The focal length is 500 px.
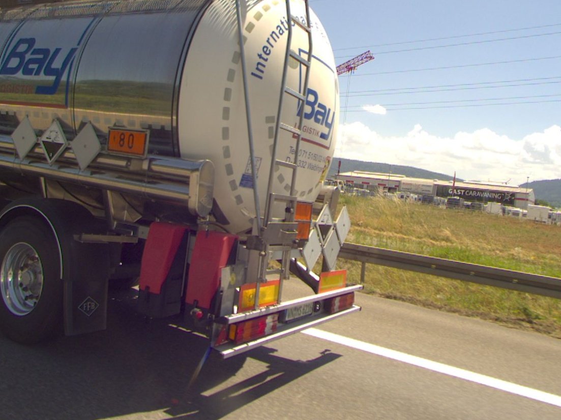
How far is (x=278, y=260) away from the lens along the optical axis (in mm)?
3502

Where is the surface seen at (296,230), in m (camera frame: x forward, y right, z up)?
(3.59, 0.11, -0.14)

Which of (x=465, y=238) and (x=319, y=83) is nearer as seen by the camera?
(x=319, y=83)

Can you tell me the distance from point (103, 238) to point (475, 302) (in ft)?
29.9

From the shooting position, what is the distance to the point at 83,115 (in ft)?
14.0

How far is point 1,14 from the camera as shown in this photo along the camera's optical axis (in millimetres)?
6076

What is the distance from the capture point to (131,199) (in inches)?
169

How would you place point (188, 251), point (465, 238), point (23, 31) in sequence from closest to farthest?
point (188, 251), point (23, 31), point (465, 238)

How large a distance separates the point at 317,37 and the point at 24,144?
9.15ft

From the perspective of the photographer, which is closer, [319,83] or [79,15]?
[319,83]

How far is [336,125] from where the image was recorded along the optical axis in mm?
3205

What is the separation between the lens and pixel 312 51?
3174mm

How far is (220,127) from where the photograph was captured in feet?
11.3

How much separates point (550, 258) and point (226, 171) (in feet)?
48.1

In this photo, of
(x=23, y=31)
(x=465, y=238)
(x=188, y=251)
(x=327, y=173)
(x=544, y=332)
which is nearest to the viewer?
(x=327, y=173)

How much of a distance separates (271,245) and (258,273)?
250mm

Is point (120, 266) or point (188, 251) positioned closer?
point (120, 266)

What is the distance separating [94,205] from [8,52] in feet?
5.34

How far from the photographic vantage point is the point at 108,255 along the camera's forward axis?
3.63 metres

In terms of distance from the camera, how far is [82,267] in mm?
3778

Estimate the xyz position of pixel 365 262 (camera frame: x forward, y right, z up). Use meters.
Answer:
(3.04, 0.51, -0.30)

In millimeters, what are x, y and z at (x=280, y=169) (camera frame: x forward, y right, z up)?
(3209, 1, 250)

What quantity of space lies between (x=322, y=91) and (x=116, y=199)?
2.11 meters
